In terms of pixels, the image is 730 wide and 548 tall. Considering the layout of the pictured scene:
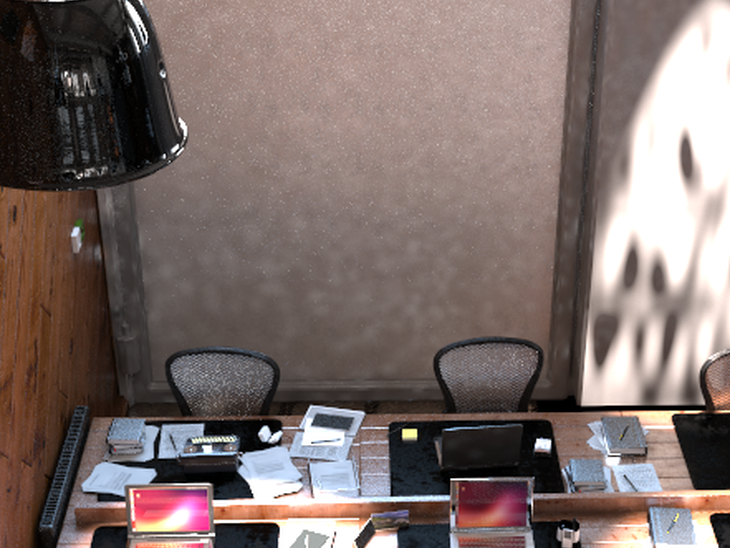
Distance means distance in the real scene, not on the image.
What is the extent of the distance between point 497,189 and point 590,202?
0.56 meters

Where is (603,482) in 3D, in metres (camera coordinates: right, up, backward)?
(1.15, -1.01, -7.00)

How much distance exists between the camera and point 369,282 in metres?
8.78

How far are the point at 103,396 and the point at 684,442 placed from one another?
335cm

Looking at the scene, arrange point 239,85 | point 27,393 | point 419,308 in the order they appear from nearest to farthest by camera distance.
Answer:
point 27,393
point 239,85
point 419,308

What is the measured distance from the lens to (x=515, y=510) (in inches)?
263

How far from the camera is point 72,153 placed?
2.78 meters

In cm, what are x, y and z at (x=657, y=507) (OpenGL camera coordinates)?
(140, -112, -689)

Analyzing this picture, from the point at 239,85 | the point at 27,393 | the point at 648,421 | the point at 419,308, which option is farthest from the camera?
the point at 419,308

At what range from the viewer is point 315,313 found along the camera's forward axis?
889cm

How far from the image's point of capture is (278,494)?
23.1 feet

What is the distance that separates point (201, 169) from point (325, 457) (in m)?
2.01

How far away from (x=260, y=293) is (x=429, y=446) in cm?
187

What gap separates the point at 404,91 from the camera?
821 cm

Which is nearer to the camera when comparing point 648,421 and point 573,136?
point 648,421

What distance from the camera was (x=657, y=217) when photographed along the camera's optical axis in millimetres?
8204

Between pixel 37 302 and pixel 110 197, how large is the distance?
160 cm

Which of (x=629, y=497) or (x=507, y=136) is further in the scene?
(x=507, y=136)

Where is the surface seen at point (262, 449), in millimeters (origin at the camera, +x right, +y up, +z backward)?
(-511, -880, -7391)

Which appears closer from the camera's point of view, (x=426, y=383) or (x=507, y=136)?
(x=507, y=136)

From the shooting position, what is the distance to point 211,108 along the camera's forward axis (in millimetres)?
8267

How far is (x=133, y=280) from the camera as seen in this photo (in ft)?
28.6

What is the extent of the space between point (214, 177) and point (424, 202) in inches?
47.3
